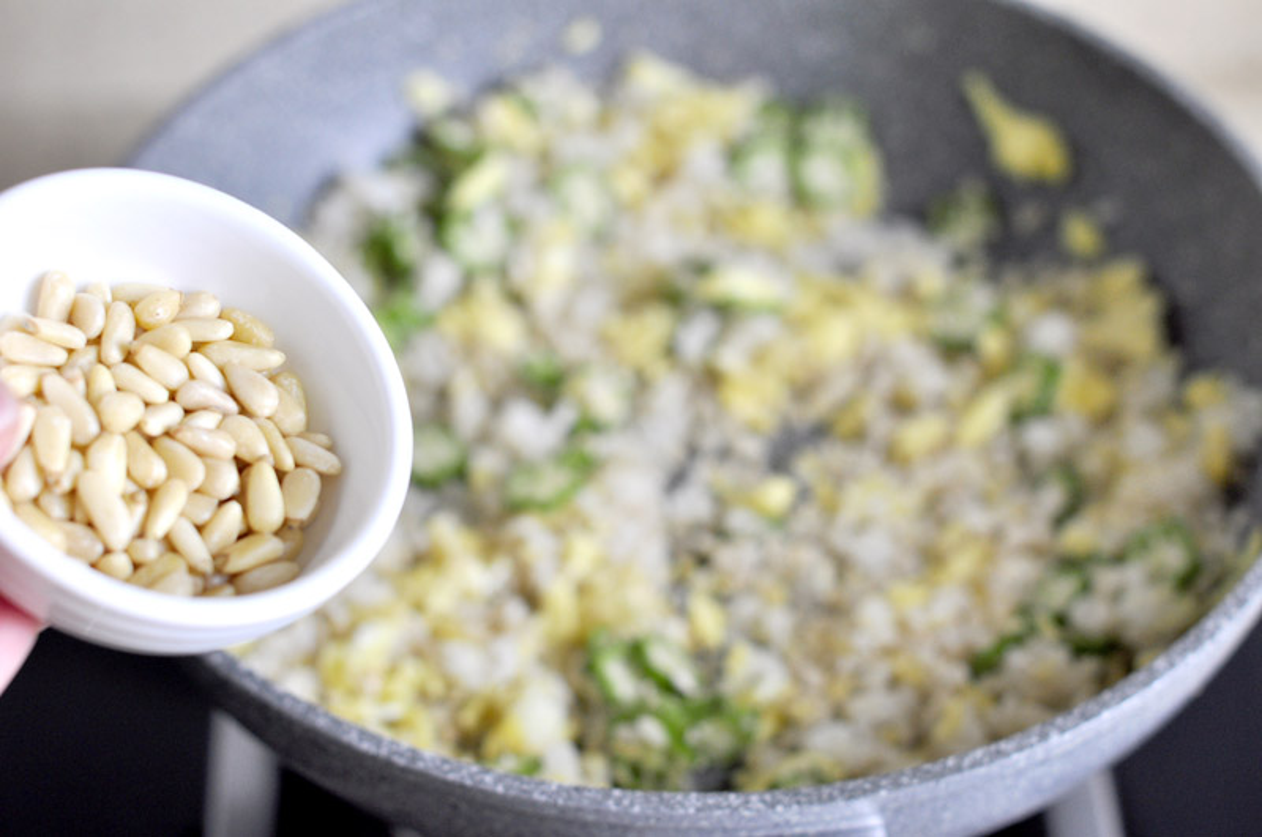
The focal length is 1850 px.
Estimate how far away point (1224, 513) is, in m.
0.399
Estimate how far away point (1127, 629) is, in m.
0.382
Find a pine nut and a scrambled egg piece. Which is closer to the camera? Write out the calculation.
Pine nut: pixel (243, 355), depth: about 29.4 cm
Scrambled egg piece: pixel (1018, 136), depth: about 45.5 cm
Compare the depths: 29.4 < 45.5
Closer: pine nut
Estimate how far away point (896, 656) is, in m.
0.385
